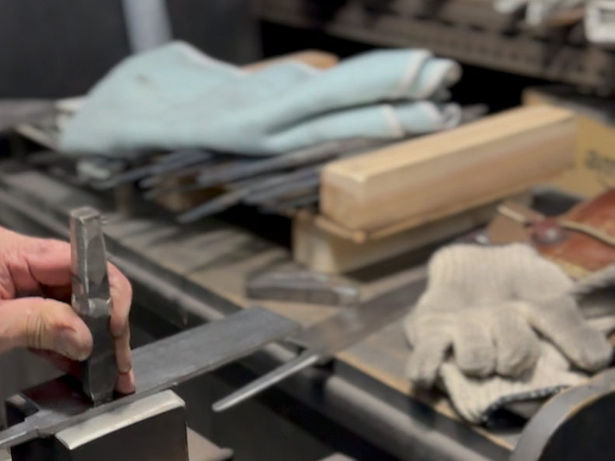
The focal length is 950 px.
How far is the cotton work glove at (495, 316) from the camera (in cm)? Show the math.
Endpoints: (404, 332), (603, 334)
Actual size: about 18.0 cm
Apparent size = sqrt((603 - 404)^2 + (334 - 332)^2) = 199 px
Distance = focal length * actual size / apparent size = 950 * 18.0 / 199 = 85.9 cm
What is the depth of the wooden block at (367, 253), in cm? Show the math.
Endpoints: (291, 228), (489, 219)
Actual size: about 22.7 cm
Apparent size = sqrt((489 - 291)^2 + (228 - 219)^2) = 198 px
Distance = focal length * actual size / apparent size = 950 * 22.7 / 198 = 108.9 cm
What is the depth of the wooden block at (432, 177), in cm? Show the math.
Endpoints: (319, 209), (575, 133)
Actual size: about 29.7 cm
Apparent size = sqrt((575 - 319)^2 + (209 - 133)^2) = 267 px
Distance = focal length * actual size / apparent size = 950 * 29.7 / 267 = 105.7 cm
